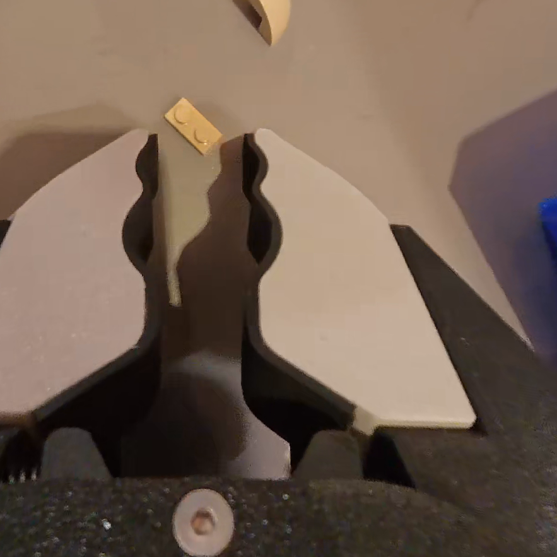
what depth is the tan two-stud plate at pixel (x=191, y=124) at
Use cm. approx. 13.9 centimetres
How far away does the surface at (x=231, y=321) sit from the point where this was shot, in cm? approx. 14.8 centimetres
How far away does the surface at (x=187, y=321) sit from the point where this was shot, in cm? approx. 14.6 centimetres
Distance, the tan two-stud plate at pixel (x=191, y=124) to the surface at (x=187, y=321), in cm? approx. 5.6 centimetres
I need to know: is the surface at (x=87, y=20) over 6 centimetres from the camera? yes
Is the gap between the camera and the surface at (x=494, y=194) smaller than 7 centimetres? no
